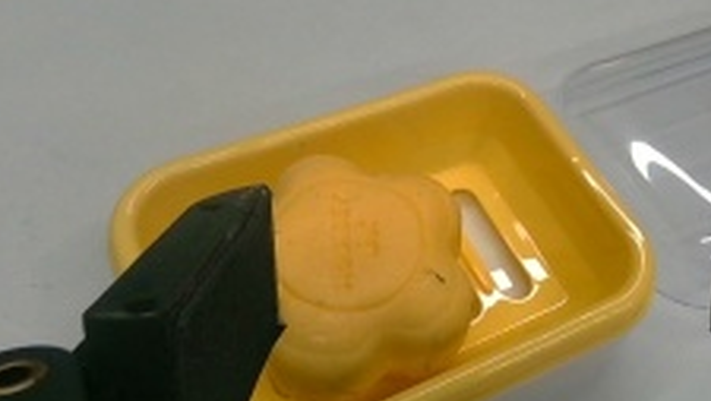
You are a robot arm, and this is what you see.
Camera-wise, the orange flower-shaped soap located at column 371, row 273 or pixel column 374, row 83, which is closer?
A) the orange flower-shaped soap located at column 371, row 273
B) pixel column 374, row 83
A) the orange flower-shaped soap located at column 371, row 273
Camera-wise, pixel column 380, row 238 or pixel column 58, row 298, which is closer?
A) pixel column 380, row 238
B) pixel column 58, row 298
A) pixel column 380, row 238
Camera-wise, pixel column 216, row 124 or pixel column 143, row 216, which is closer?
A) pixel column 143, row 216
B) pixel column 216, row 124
A) pixel column 143, row 216
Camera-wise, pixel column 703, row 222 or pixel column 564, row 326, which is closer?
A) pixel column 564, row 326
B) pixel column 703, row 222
A) pixel column 564, row 326
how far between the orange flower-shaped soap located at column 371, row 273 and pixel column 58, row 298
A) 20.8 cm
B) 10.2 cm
B) 10.2 cm
